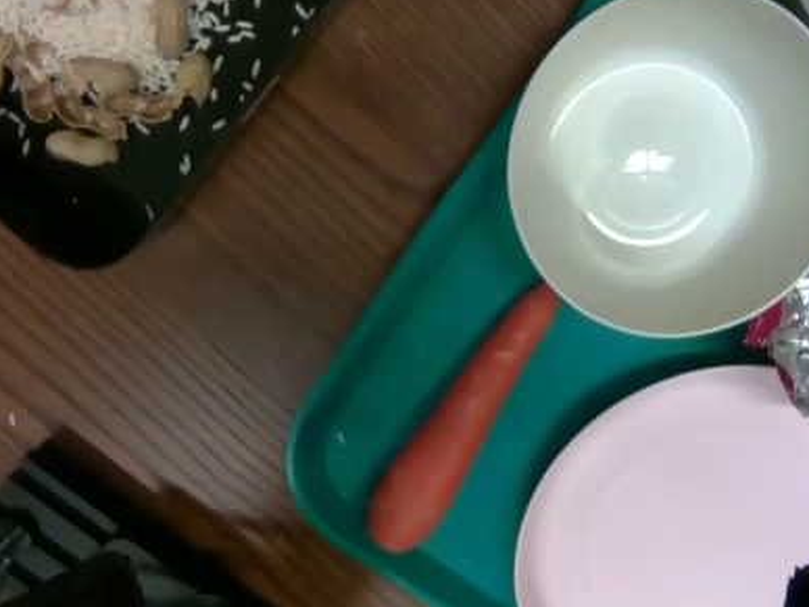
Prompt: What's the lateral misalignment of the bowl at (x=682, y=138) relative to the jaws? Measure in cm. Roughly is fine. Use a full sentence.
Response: The lateral move that lines the hand up with the bowl at (x=682, y=138) is 9 cm right.

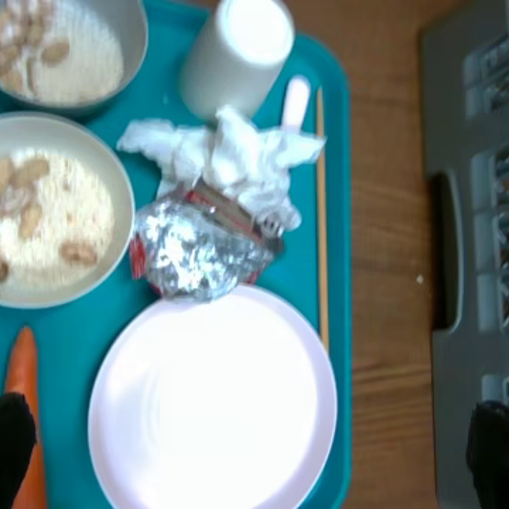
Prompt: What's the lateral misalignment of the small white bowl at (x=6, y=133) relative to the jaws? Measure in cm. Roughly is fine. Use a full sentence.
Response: The lateral move that lines the hand up with the small white bowl at (x=6, y=133) is 16 cm left.

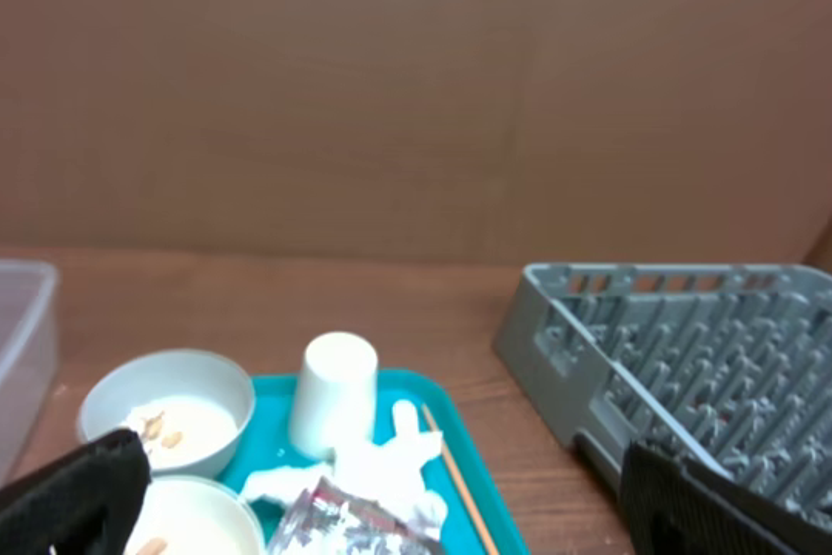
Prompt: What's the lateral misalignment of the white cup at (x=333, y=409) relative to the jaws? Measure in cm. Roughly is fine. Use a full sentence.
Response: The lateral move that lines the hand up with the white cup at (x=333, y=409) is 4 cm left.

